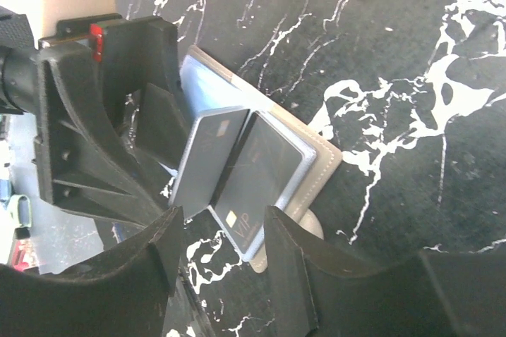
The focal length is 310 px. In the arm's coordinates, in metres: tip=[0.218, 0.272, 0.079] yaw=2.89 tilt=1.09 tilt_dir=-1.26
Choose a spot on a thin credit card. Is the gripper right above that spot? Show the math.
Thin credit card: at (273, 158)
Going straight down, the gripper lands at: (285, 201)
Gap right in the image ≈ -0.008 m
Gap up in the image ≈ 0.026 m
Image right, in the arm's axes = (cos(yaw), sin(yaw)) = (cos(2.89), sin(2.89)) = (-0.969, 0.249)
Image up, in the arm's axes = (-sin(yaw), cos(yaw)) = (-0.249, -0.969)
Move = gap right * image right + gap up * image up = -0.008 * (-0.969, 0.249) + 0.026 * (-0.249, -0.969) = (0.001, -0.027) m
Goal = tip + move = (0.218, 0.272) + (0.001, -0.027) = (0.219, 0.245) m
Distance to move = sqrt(0.001^2 + (-0.027)^2) = 0.027 m
Lined up (within 0.02 m)? 0.027 >= 0.02, so no
